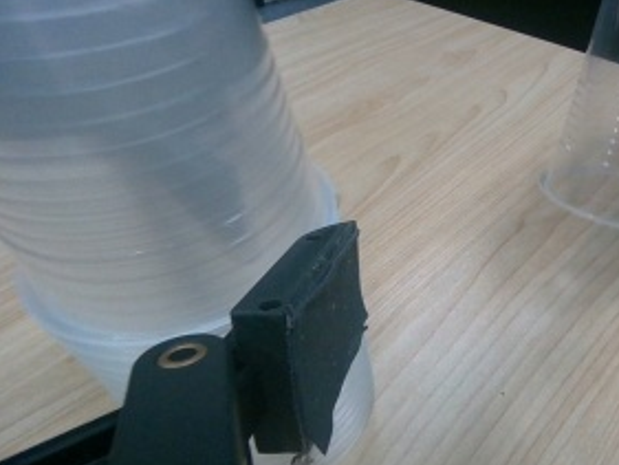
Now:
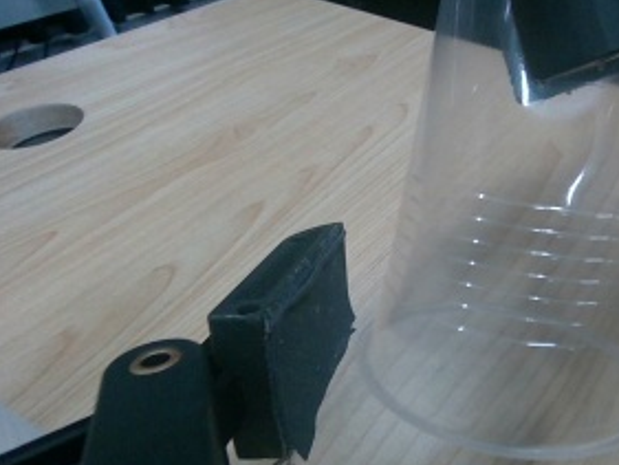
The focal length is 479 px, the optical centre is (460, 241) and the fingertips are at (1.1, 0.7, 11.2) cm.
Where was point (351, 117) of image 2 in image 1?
[461, 98]
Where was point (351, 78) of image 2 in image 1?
[456, 68]
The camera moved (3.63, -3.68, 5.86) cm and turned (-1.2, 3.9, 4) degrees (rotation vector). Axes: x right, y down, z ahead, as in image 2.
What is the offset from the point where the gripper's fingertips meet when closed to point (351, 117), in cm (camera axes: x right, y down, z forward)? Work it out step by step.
Match in image 1: (461, 98)
Lens distortion: small
Corrected for the turn = (461, 98) rotated by (1.2, -3.9, -4) degrees = (418, 88)
Parallax in x = 418 - 351 = 67 px
Pixels from centre = 418 - 460 = -42 px
Depth = (focal length × move right - pixels from centre × move ahead) / parallax = (479 × 3.63 - (-42) × 5.86) / 67 = (1738.77 - (-246.12)) / 67 = 1984.89 / 67 = 29.6 cm
Right of the camera = (x - centre x) × depth / focal length = (351 - 460) × 29.6 / 479 = -6.7 cm
Down from the camera = (y - centre y) × depth / focal length = (117 - 241) × 29.6 / 479 = -7.7 cm
From the fingertips = (right, down, depth) - fingertips = (-6.7, -7.7, 29.6) - (1.1, 0.7, 11.2) = (-7.8, -8.4, 18.4) cm
Would the fingertips close on that exact spot? no
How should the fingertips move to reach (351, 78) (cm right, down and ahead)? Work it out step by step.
Match in image 1: (456, 68)
Lens distortion: small
Corrected for the turn = (456, 68) rotated by (1.2, -3.9, -4) degrees = (411, 58)
Parallax in x = 411 - 351 = 60 px
Pixels from centre = 411 - 460 = -49 px
Depth = (focal length × move right - pixels from centre × move ahead) / parallax = (479 × 3.63 - (-49) × 5.86) / 60 = (1738.77 - (-287.14)) / 60 = 2025.91 / 60 = 33.8 cm
Right of the camera = (x - centre x) × depth / focal length = (351 - 460) × 33.8 / 479 = -7.7 cm
Down from the camera = (y - centre y) × depth / focal length = (78 - 241) × 33.8 / 479 = -11.5 cm
From the fingertips = (right, down, depth) - fingertips = (-7.7, -11.5, 33.8) - (1.1, 0.7, 11.2) = (-8.8, -12.2, 22.6) cm
Would the fingertips close on that exact spot? no
